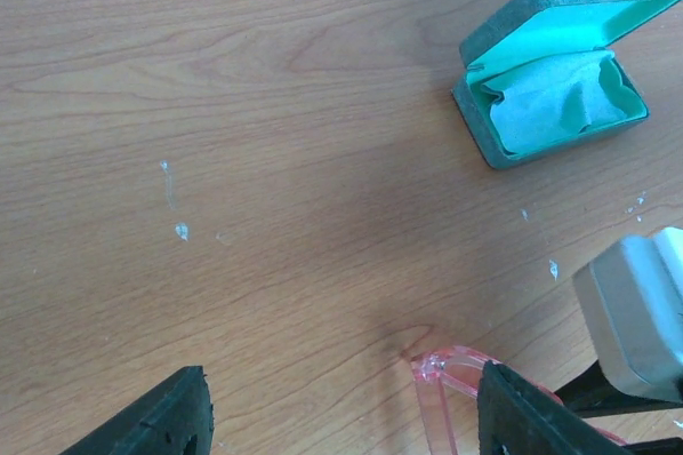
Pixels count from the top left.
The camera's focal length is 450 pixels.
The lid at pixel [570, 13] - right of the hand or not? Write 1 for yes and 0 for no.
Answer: 1
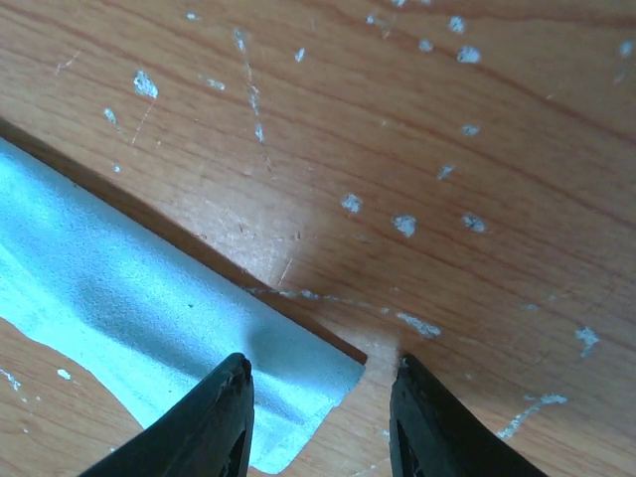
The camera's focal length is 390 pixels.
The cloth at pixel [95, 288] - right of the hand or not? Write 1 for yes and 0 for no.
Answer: 0
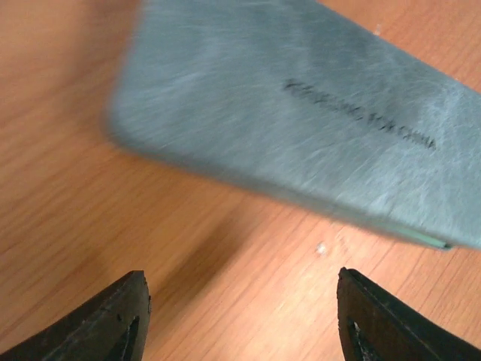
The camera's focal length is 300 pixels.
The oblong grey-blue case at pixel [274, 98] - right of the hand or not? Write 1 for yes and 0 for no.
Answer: 1
